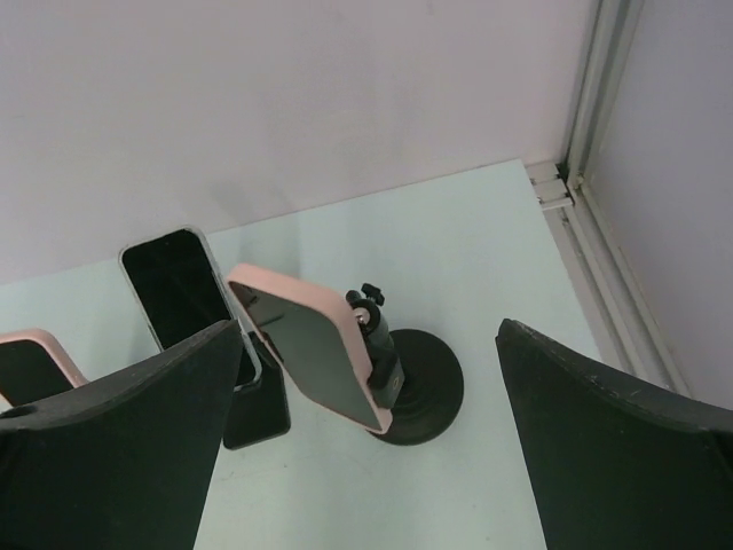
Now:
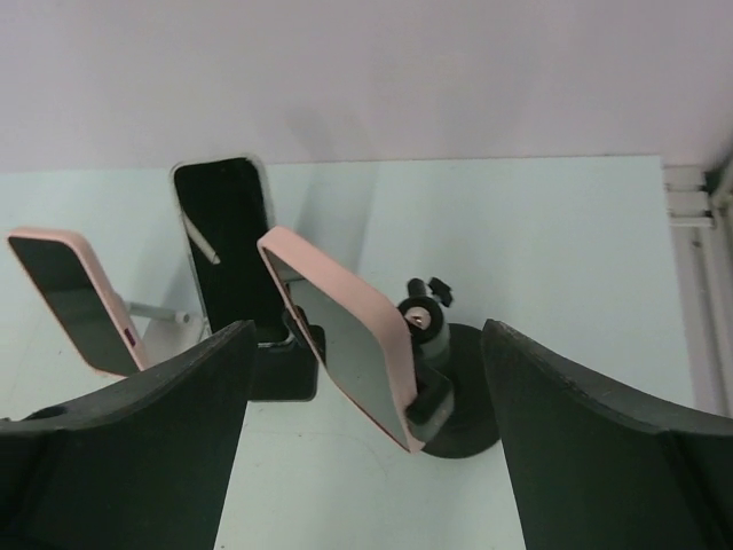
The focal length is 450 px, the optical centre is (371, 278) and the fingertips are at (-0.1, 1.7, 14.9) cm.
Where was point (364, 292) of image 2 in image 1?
[317, 292]
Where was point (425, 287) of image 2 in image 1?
[360, 293]
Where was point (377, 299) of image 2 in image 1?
[328, 294]
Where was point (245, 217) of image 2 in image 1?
[195, 279]
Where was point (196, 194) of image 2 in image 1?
[145, 269]
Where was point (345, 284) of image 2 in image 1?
[301, 290]
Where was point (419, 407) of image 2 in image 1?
[377, 376]
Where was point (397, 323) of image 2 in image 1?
[345, 308]
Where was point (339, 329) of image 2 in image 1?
[304, 329]
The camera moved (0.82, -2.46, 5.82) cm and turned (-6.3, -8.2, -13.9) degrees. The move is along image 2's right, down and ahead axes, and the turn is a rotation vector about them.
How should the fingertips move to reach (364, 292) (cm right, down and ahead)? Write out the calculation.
In image 1: (317, 292)
Lens distortion: small
Corrected for the turn = (317, 292) rotated by (6.3, 8.2, 13.9) degrees = (385, 237)
Disparity in y = 237 − 292 = -55 px
Pixels from centre = 237 − 278 = -41 px
Depth = (focal length × move down − pixels from centre × move ahead) / disparity = (450 × (-2.46) − (-41) × 5.82) / (-55) = (-1107 − (-238.62)) / (-55) = -868.38 / (-55) = 15.8 cm
Right of the camera = (x − centre x) × depth / focal length = (364 − 371) × 15.8 / 450 = -0.2 cm
Down from the camera = (y − centre y) × depth / focal length = (292 − 278) × 15.8 / 450 = 0.5 cm
Offset = (right, down, depth) − fingertips = (-0.2, 0.5, 15.8) − (-0.1, 1.7, 14.9) = (-0.1, -1.2, 0.9) cm
Between the fingers? maybe
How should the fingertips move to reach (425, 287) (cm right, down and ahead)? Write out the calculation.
In image 1: (360, 293)
Lens distortion: small
Corrected for the turn = (360, 293) rotated by (6.3, 8.2, 13.9) degrees = (427, 249)
Disparity in y = 249 − 287 = -38 px
Pixels from centre = 249 − 278 = -29 px
Depth = (focal length × move down − pixels from centre × move ahead) / disparity = (450 × (-2.46) − (-29) × 5.82) / (-38) = (-1107 − (-168.78)) / (-38) = -938.22 / (-38) = 24.7 cm
Right of the camera = (x − centre x) × depth / focal length = (425 − 371) × 24.7 / 450 = 3.0 cm
Down from the camera = (y − centre y) × depth / focal length = (287 − 278) × 24.7 / 450 = 0.5 cm
Offset = (right, down, depth) − fingertips = (3.0, 0.5, 24.7) − (-0.1, 1.7, 14.9) = (3.1, -1.2, 9.8) cm
Between the fingers? no
